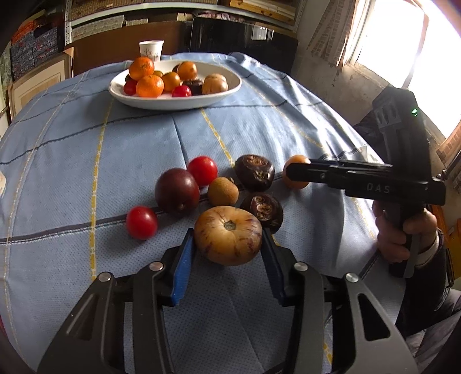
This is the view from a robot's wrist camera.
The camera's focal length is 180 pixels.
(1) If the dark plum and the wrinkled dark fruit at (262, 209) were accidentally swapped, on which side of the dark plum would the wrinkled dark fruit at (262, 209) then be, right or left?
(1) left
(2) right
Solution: 1
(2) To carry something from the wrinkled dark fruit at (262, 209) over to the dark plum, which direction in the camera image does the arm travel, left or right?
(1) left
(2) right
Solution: 1
